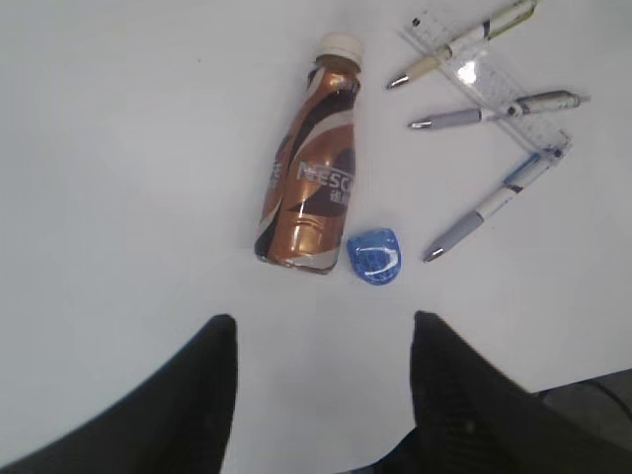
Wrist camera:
true width of the blue pencil sharpener at [375, 256]:
3.7 cm
